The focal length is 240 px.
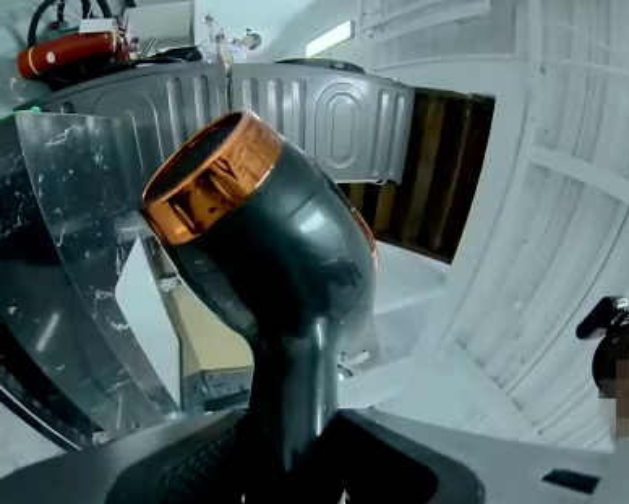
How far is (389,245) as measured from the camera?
219.3cm

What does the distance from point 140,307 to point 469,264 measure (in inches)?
75.04

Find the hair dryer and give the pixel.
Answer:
(266, 242)

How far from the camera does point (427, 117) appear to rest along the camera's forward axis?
1.667m

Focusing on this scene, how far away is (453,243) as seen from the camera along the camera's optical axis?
6.321ft

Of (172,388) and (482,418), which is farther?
(482,418)

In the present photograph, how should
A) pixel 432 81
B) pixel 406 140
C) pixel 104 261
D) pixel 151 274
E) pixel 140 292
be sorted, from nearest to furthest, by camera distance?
pixel 104 261, pixel 140 292, pixel 151 274, pixel 406 140, pixel 432 81

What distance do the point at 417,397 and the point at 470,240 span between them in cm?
155.7

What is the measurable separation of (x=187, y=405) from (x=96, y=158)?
2.285ft

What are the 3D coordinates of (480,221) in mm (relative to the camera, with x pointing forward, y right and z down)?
(1522, 1123, -239)

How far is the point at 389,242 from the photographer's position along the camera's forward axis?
7.132 ft

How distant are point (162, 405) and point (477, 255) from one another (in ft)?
6.227

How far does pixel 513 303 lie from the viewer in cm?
153.0

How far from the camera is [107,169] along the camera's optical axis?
37.5 centimetres

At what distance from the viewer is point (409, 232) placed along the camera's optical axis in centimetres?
209.7

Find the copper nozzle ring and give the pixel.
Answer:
[203,180]

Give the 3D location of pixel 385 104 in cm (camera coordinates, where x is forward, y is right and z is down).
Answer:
(105.3, 32.2, -68.0)

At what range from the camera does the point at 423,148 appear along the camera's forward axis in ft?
5.797

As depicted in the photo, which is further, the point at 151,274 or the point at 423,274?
the point at 423,274
